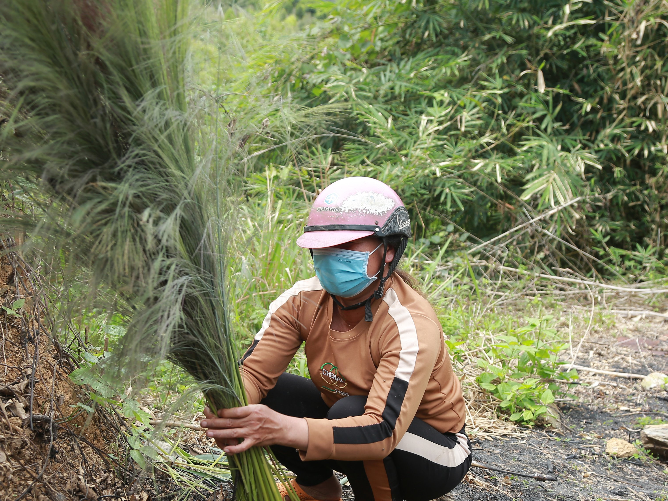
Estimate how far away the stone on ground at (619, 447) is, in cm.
310.2
